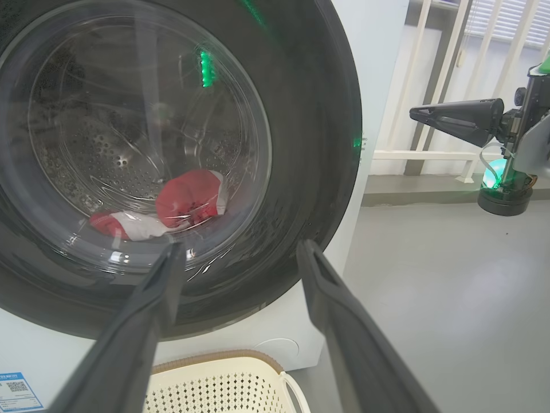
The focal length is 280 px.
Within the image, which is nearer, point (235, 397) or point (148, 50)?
point (148, 50)

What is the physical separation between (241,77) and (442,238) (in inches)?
47.76

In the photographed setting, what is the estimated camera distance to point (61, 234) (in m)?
0.329

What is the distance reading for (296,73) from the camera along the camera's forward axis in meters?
0.281

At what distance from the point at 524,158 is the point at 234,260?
0.318 m

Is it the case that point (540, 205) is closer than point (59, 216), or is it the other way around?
point (59, 216)

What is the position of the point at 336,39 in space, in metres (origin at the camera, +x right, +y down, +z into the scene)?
(0.055, -0.151, 0.261)

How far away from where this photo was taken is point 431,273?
39.01 inches

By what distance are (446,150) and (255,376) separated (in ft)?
5.539

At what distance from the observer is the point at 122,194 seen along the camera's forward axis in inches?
15.68

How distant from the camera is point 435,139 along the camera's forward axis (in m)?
1.676

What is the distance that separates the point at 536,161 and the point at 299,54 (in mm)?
223

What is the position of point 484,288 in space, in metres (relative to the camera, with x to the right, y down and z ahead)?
(0.685, 0.271, 0.938)

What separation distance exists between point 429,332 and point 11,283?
88.5 cm

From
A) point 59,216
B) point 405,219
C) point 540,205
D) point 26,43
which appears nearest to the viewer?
point 26,43

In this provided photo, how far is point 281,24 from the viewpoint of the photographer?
0.257 metres

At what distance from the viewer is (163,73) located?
31.0 centimetres

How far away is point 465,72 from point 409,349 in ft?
4.935

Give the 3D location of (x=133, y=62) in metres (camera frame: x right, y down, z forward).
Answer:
(-0.155, -0.157, 0.296)

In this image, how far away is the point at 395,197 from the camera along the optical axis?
1.482 meters

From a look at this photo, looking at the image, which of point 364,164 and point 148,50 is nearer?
point 148,50

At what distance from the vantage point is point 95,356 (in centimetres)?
5.8

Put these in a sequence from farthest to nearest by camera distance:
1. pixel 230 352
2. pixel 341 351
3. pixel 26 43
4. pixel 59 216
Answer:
1. pixel 230 352
2. pixel 59 216
3. pixel 26 43
4. pixel 341 351
